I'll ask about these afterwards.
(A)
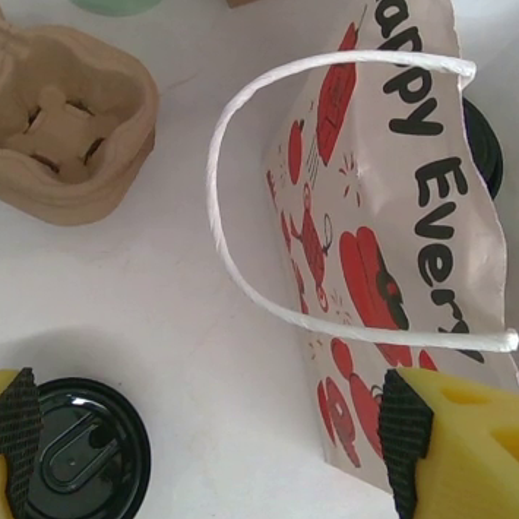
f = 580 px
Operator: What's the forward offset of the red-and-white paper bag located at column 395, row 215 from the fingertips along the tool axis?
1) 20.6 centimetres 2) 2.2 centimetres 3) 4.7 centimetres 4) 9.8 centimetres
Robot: 4)
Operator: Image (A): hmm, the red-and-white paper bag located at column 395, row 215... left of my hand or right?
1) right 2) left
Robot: 1)
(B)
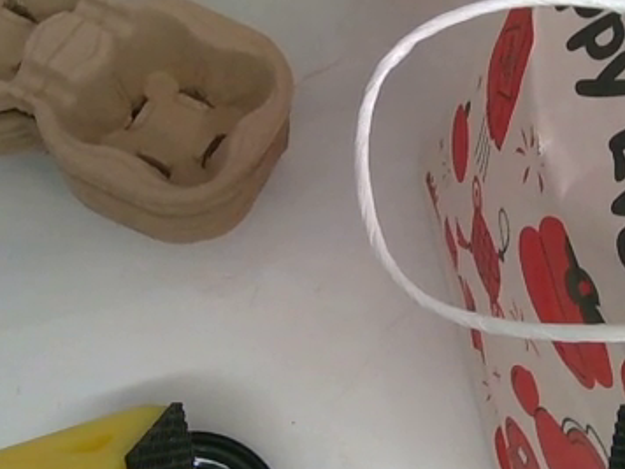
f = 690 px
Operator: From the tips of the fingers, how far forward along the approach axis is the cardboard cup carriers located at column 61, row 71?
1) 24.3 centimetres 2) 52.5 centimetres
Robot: 1)
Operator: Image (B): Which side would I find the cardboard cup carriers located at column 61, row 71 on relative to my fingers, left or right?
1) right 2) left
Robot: 2)
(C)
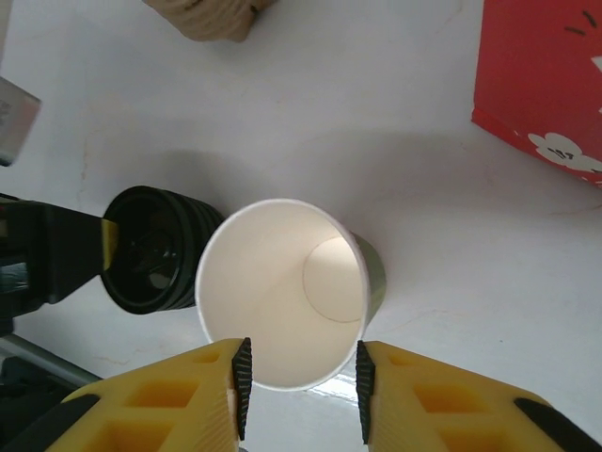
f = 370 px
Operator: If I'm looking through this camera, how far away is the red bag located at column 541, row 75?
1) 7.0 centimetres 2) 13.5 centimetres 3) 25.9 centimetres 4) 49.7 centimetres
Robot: 2)
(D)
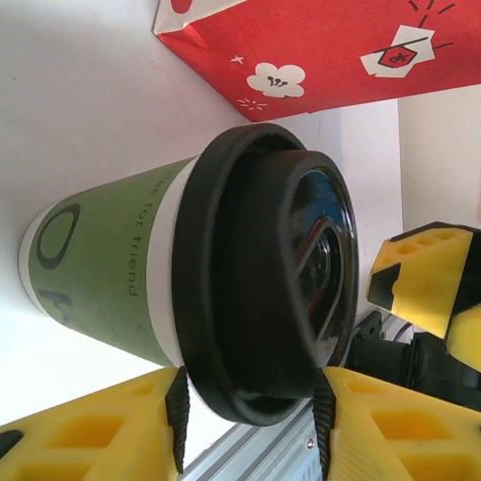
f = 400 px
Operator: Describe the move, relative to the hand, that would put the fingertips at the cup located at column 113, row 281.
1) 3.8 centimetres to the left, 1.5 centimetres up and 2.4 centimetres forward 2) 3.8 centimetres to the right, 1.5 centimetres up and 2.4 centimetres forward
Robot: 1)
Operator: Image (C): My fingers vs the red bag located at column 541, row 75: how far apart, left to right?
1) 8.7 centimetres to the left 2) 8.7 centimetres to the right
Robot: 2)
